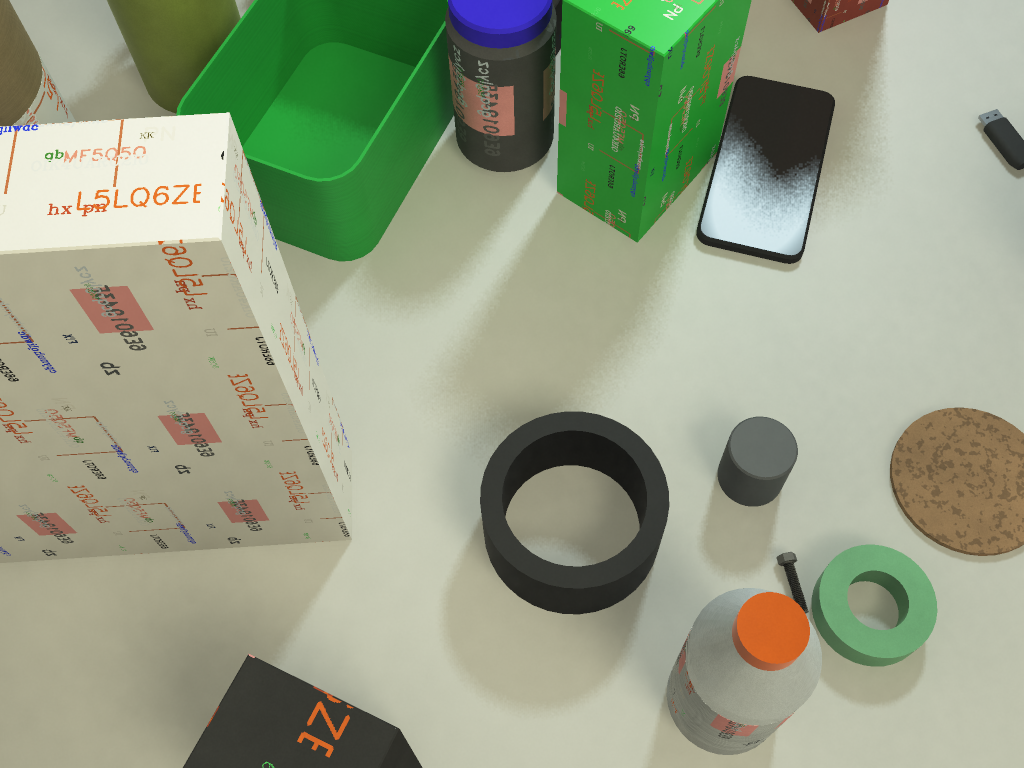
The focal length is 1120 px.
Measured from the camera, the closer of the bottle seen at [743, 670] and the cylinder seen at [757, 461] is the bottle.
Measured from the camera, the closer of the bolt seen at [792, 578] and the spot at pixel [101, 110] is the bolt seen at [792, 578].
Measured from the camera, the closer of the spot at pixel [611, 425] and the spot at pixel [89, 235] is the spot at pixel [89, 235].
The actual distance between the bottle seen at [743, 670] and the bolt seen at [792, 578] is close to 0.143 m.
